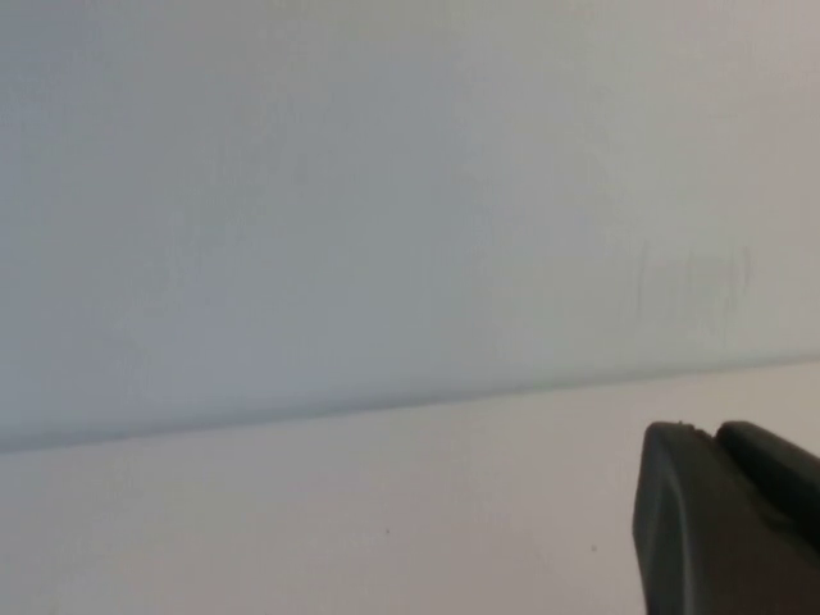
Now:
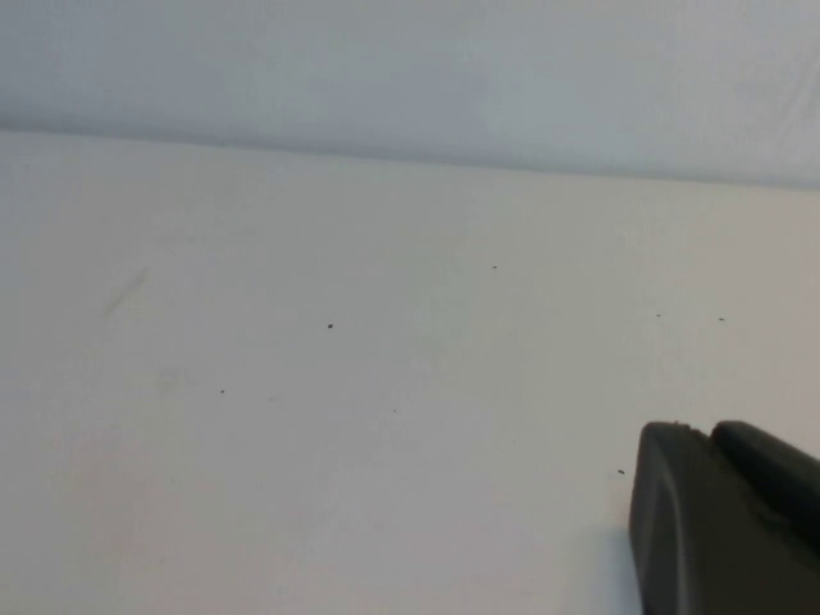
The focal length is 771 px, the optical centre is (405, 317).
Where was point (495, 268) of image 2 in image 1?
[409, 531]
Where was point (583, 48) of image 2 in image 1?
[450, 303]
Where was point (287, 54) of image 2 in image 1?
[189, 348]
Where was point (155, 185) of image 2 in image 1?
[76, 496]
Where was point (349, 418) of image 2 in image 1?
out of view
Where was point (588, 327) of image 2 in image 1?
[501, 586]
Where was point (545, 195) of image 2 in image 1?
[445, 433]
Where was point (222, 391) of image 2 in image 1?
out of view
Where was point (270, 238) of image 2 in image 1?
[194, 540]
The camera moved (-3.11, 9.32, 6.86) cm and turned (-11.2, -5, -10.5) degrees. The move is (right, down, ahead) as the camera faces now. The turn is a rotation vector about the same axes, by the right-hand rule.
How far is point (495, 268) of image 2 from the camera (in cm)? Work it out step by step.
Match in image 1: (409, 531)
Lens distortion: small
With the camera's turn undone = (409, 531) rotated by (11.2, 5, 10.5) degrees = (451, 379)
Shift in y = 379 - 268 = 111 px
Pixels from centre = 379 - 317 = 62 px
Depth = (focal length * move down - pixels from centre * move ahead) / shift = (771 * 9.32 - 62 * 6.86) / 111 = (7185.72 - 425.32) / 111 = 6760.4 / 111 = 60.9 cm
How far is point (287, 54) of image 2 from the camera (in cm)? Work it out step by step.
Match in image 1: (189, 348)
Lens distortion: small
With the camera's turn undone = (189, 348) rotated by (11.2, 5, 10.5) degrees = (269, 164)
Shift in y = 164 - 54 = 110 px
Pixels from centre = 164 - 317 = -153 px
Depth = (focal length * move down - pixels from centre * move ahead) / shift = (771 * 9.32 - (-153) * 6.86) / 110 = (7185.72 - (-1049.58)) / 110 = 8235.3 / 110 = 74.9 cm
